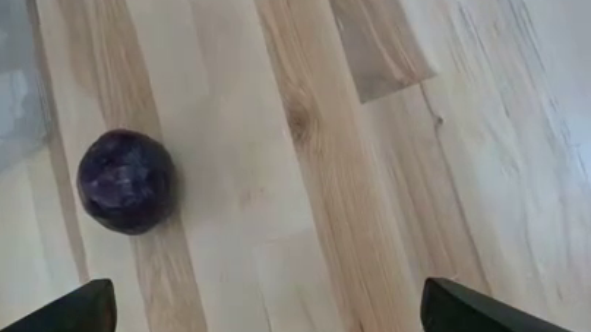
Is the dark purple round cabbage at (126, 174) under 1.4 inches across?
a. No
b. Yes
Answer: a.
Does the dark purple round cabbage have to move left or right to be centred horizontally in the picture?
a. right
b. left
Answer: a.
